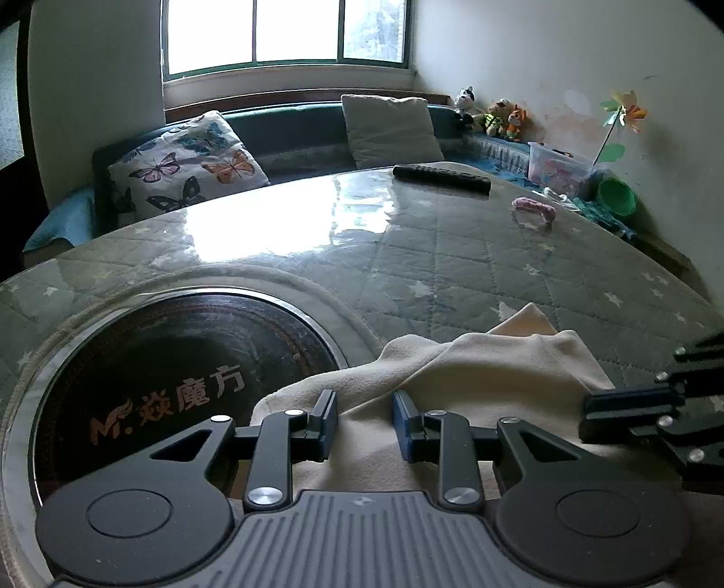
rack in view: No
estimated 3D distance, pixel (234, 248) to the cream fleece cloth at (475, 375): 26.3 cm
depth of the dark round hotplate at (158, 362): 20.3 cm
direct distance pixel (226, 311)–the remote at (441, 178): 41.8 cm
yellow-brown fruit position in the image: Yellow-brown fruit not visible
